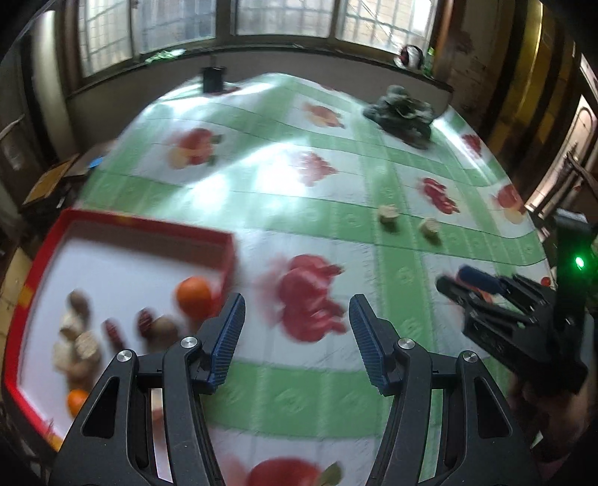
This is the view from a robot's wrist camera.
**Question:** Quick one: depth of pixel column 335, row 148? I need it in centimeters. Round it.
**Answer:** 37 cm

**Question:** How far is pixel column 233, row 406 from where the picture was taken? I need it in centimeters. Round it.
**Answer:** 14 cm

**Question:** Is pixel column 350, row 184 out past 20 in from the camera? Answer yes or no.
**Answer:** no

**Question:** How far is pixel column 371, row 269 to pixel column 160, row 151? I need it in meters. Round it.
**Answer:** 0.34 m

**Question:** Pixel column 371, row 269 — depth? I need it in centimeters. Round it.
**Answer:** 23 cm

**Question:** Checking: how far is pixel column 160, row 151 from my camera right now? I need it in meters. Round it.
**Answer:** 0.29 m

